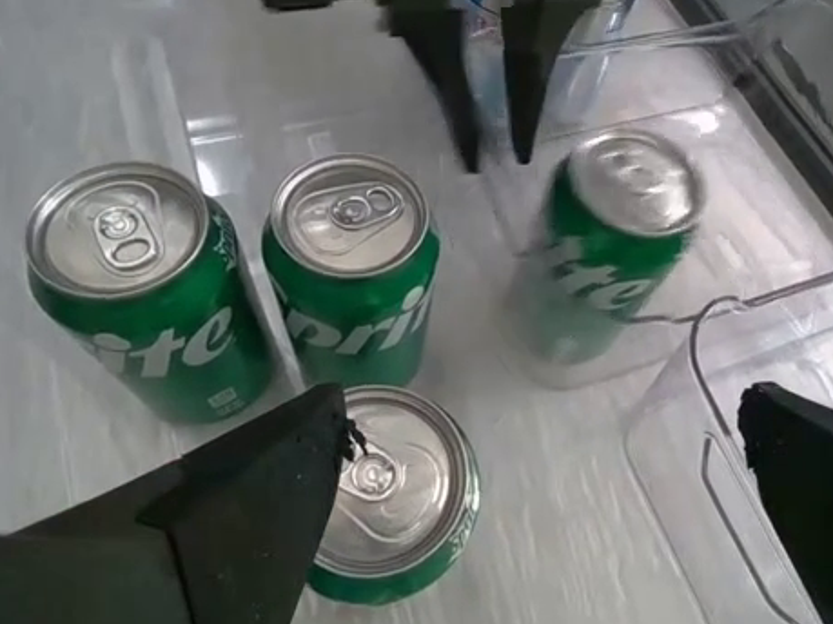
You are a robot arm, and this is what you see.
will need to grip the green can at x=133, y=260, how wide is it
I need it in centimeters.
6.6 cm

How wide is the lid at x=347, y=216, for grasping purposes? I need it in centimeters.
5.7 cm

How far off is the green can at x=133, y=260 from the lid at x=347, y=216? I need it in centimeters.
7.1 cm

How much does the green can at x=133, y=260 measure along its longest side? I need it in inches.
4.8 in

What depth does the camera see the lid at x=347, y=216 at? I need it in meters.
0.216 m

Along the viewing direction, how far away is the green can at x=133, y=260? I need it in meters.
0.191 m

